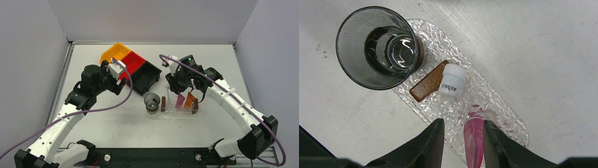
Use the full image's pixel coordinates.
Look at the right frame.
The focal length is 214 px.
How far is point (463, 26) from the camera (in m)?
0.318
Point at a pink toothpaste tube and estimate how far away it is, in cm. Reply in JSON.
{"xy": [472, 146], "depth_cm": 20.1}
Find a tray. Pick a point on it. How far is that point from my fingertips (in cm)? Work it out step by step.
Where the fingertips would meet: pixel (462, 124), depth ~ 14.9 cm
Tray: pixel (506, 113), depth ~ 33.9 cm
Forward = object depth - fingertip depth = 33.9 - 14.9 = 19.0 cm
Right of the fingertips ~ 6.6 cm
Down from the fingertips ~ 0.6 cm
Straight-line distance = sqrt(forward**2 + right**2 + down**2) = sqrt(19.0**2 + 6.6**2 + 0.6**2) = 20.1 cm
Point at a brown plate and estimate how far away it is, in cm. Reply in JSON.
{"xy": [426, 83], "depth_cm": 25.0}
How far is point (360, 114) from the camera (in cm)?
34.2
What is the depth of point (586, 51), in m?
0.326
